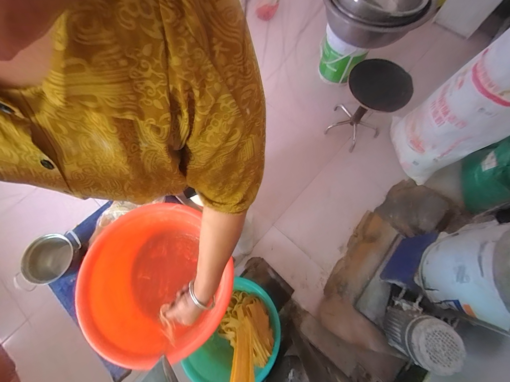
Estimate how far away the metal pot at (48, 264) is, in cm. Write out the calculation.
Endpoints: (13, 279), (82, 244)
Physical size: about 26.6 cm
Size in the image = sqrt((82 - 13)^2 + (279 - 244)^2) = 77 px
Focal length: about 230 px
Depth = focal length * physical size / size in the image = 230 * 26.6 / 77 = 79.5 cm
